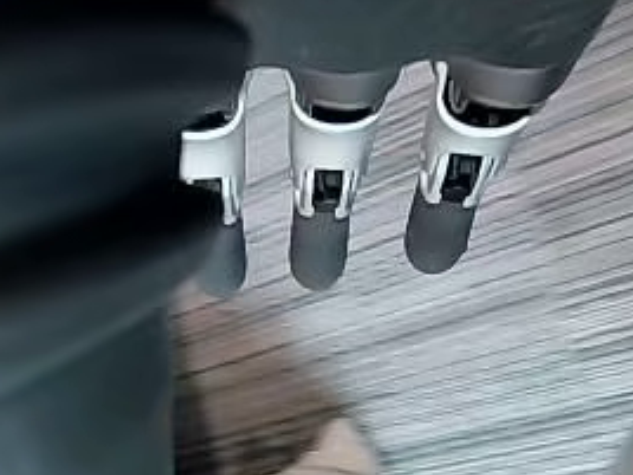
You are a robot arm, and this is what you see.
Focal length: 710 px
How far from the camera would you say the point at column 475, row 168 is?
16.1 cm
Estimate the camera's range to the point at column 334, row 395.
62.9 cm
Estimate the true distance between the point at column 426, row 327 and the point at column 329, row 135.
45.7 cm
